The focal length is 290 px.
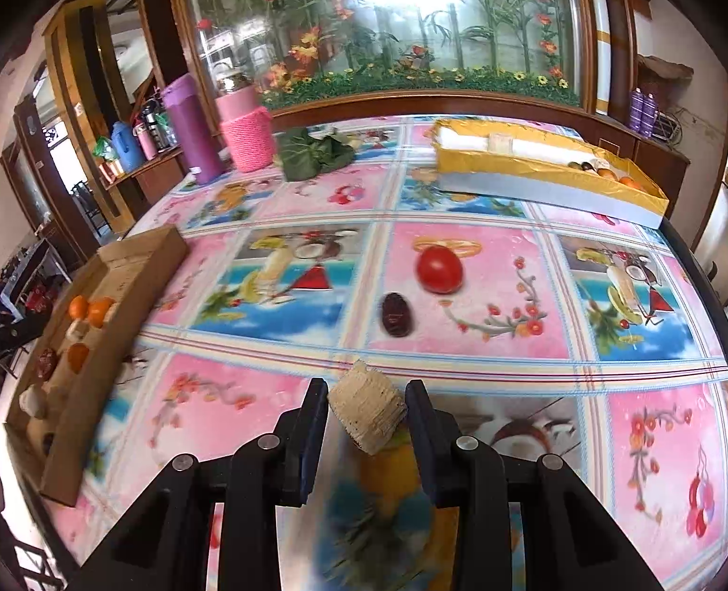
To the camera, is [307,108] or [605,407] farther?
[307,108]

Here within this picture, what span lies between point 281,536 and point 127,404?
0.16 m

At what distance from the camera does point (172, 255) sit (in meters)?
0.25

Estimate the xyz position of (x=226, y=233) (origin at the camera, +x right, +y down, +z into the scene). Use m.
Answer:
(-0.151, -0.069, 0.290)

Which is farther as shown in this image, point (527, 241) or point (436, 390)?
point (527, 241)

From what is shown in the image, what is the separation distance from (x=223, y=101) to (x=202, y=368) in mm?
408

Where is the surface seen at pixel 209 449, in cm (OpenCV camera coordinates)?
(-8.8, 8.6, 13.1)

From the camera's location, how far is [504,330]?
159mm

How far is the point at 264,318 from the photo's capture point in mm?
194

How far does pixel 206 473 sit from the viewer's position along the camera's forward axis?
6.3 cm

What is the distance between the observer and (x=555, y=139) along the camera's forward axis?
0.33 meters

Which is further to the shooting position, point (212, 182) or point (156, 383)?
point (212, 182)

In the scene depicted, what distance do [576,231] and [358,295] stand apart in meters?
0.21

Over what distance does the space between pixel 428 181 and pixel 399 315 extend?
203 millimetres

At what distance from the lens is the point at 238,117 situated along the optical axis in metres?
0.36

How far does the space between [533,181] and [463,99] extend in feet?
3.31

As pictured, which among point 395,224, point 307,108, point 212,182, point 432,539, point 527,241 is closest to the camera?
point 432,539

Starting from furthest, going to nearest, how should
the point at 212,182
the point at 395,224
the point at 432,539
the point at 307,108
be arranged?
1. the point at 307,108
2. the point at 212,182
3. the point at 395,224
4. the point at 432,539

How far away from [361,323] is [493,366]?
0.08m

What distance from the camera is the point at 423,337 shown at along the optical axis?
165mm

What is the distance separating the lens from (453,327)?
167 mm

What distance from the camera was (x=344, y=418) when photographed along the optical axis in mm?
105

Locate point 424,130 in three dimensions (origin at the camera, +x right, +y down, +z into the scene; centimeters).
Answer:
(9.9, -27.3, 41.7)
